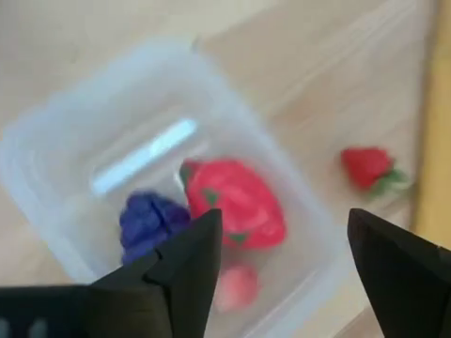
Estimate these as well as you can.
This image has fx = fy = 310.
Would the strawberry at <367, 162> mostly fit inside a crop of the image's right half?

yes

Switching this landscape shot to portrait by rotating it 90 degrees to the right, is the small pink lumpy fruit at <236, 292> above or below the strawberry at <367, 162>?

above

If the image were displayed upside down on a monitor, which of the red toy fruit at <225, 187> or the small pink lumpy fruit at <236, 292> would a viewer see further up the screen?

the small pink lumpy fruit

